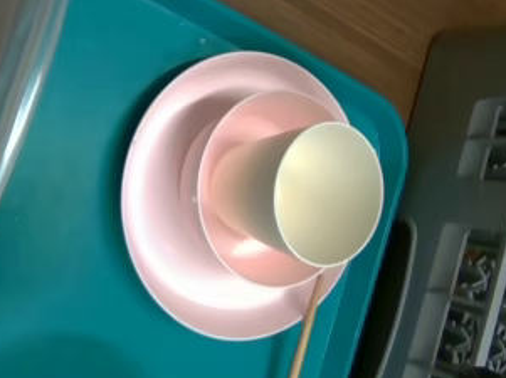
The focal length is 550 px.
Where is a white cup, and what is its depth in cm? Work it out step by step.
Pixel: (300, 178)
Endpoints: (224, 220), (382, 180)
Size in the image = sqrt((382 - 224)^2 + (220 - 180)^2) = 163 px
Real size: about 9.1 cm
Depth = focal length * real size / size in the image = 550 * 9.1 / 163 = 30.7 cm
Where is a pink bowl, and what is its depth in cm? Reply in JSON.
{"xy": [269, 115], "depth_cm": 33.3}
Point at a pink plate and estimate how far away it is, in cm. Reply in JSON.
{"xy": [232, 309], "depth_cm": 36.5}
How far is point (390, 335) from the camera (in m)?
0.405
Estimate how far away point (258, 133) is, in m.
0.333
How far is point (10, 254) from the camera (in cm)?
30.5
